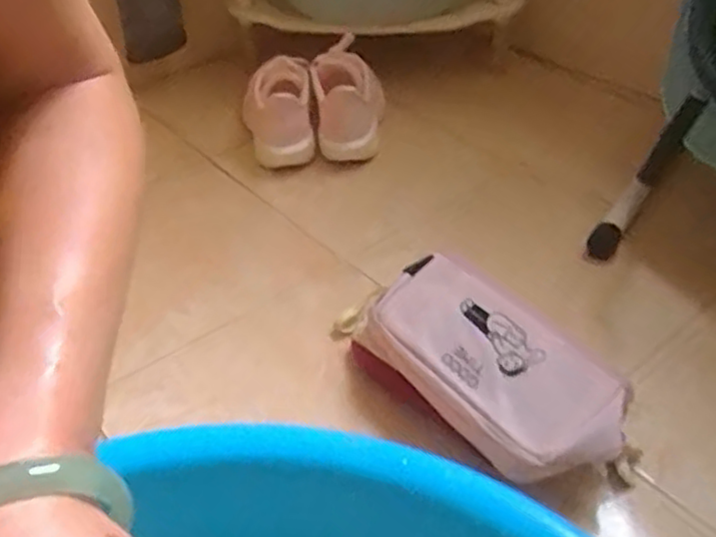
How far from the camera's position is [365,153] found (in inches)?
36.07

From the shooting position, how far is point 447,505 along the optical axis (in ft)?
1.120

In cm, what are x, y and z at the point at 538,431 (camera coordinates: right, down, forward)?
(13.0, 11.7, 50.9)

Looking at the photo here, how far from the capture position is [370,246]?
77.0cm

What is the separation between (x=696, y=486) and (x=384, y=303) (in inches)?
11.03

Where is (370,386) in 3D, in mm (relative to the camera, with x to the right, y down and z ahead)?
(11, 102, 614)

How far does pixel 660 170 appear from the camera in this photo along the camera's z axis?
2.432 ft

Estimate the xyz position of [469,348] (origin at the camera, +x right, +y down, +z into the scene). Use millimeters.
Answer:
(90, 64, 567)

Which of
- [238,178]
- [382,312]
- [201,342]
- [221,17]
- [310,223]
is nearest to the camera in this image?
[382,312]

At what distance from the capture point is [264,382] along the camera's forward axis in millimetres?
652

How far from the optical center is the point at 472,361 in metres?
0.561

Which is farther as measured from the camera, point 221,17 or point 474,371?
point 221,17

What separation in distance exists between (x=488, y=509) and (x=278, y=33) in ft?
2.952

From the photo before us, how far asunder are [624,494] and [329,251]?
38.5cm

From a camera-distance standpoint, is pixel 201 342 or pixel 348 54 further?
pixel 348 54

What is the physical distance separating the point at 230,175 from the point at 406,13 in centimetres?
34.0

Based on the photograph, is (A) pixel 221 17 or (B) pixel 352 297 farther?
(A) pixel 221 17

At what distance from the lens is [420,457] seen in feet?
1.173

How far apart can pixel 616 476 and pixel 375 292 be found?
0.938 feet

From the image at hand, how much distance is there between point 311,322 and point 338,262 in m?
0.091

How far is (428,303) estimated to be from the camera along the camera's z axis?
601 millimetres

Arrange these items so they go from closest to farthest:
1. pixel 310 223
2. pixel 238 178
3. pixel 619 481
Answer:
pixel 619 481 → pixel 310 223 → pixel 238 178

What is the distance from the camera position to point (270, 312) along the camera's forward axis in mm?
723
